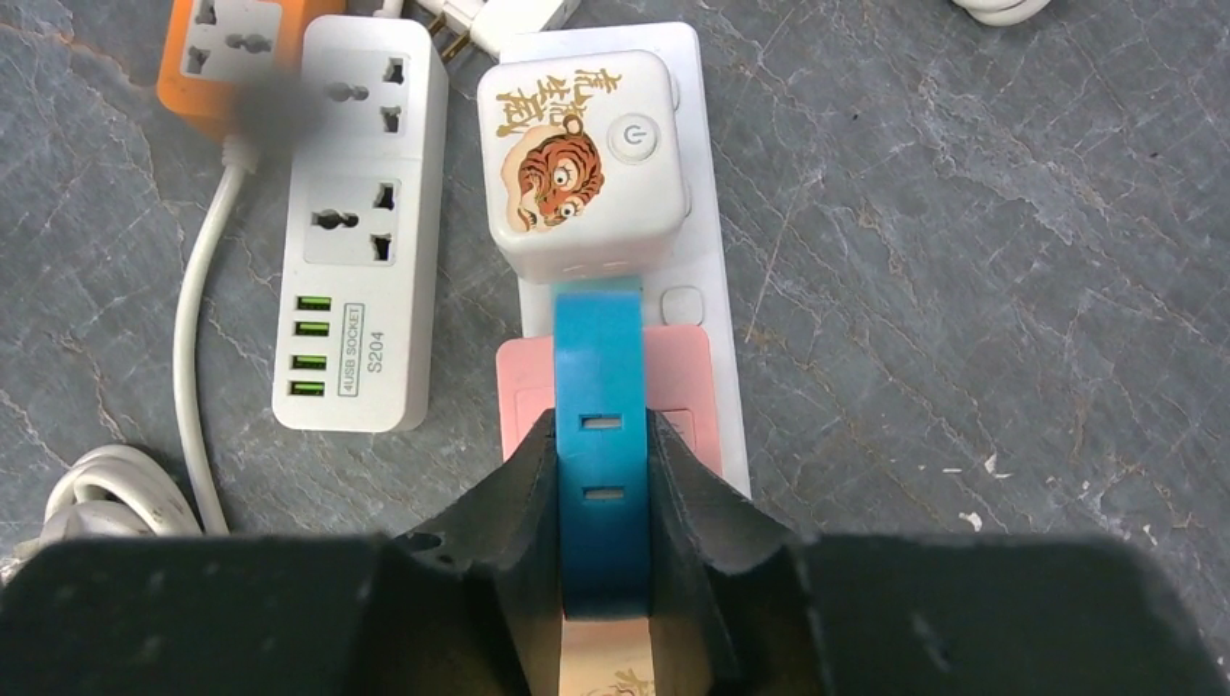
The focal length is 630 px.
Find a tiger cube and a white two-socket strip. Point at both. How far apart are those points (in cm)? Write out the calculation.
Tiger cube: at (582, 173), depth ≈ 17.6 cm
White two-socket strip: at (351, 370), depth ≈ 22.7 cm
Gap across the image ≈ 10.3 cm
Depth gap = 22.7 − 17.6 = 5.1 cm
Total distance = √(gap across the image² + depth gap²) = √(10.3² + 5.1²) = 11.5 cm
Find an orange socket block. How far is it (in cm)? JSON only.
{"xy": [232, 36], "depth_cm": 23.6}
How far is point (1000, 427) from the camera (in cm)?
26.5
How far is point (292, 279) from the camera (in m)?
0.229
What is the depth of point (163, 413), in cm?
25.2
